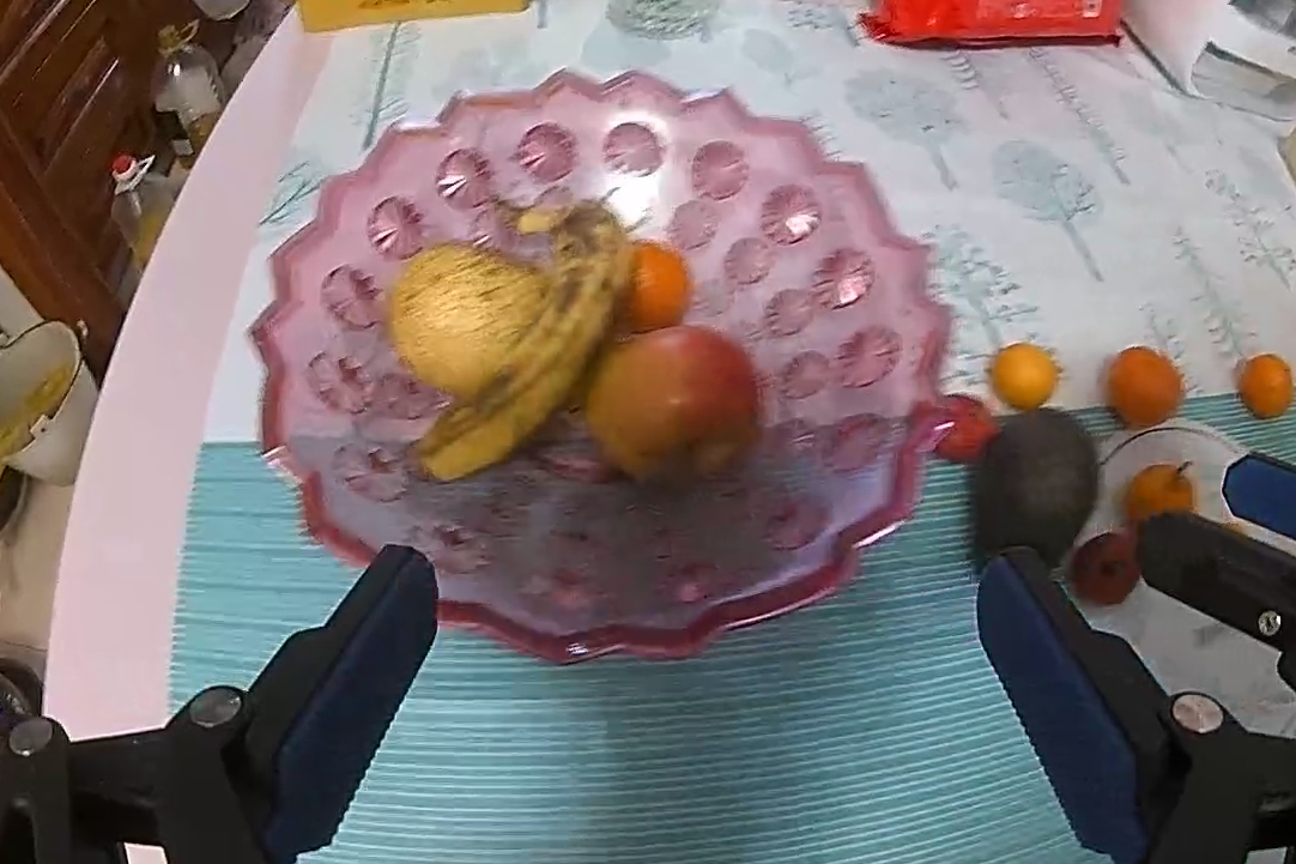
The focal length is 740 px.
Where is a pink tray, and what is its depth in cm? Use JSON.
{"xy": [567, 559], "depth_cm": 25.5}
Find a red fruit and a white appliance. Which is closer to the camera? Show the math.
Red fruit: at (673, 406), depth ≈ 26.3 cm
White appliance: at (1252, 34), depth ≈ 50.1 cm
Compare the depths: 26.3 < 50.1
Closer to the camera: red fruit
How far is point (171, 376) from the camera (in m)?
0.308
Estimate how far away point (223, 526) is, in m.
0.273
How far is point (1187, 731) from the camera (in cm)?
6.4
